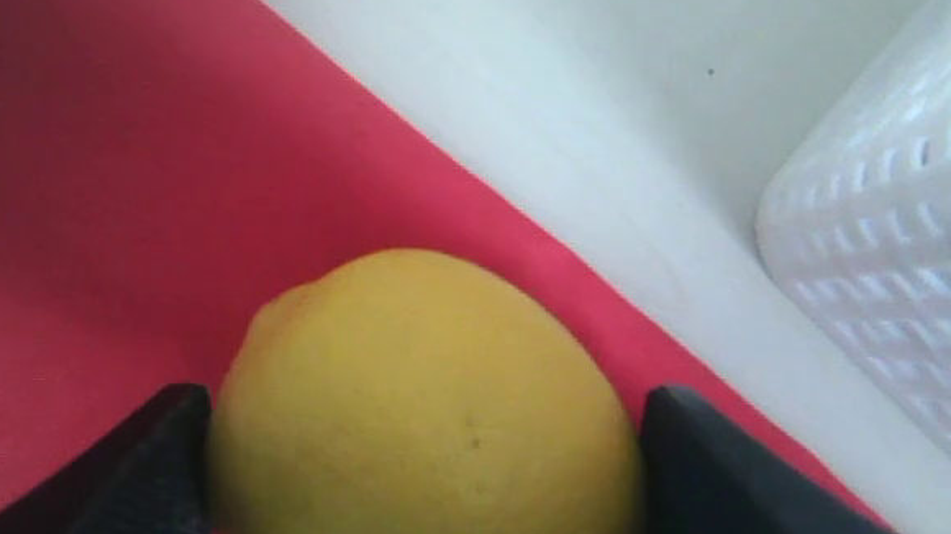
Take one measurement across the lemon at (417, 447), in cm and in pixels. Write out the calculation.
Physical size ≈ 5.8 cm
Endpoints: (209, 447), (637, 447)
Size in the image = 637 - 209 = 428 px
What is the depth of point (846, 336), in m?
0.148
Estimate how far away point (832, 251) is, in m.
0.132
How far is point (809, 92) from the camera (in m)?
0.163
